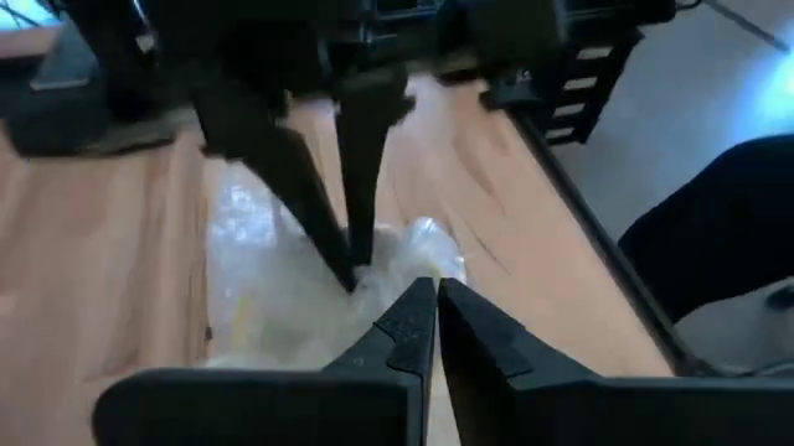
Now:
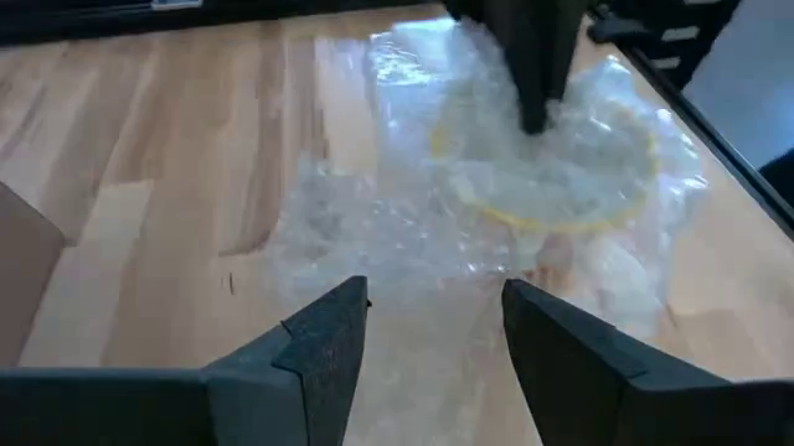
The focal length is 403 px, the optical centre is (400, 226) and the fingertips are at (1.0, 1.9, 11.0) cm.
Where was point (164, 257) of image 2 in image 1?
[22, 387]
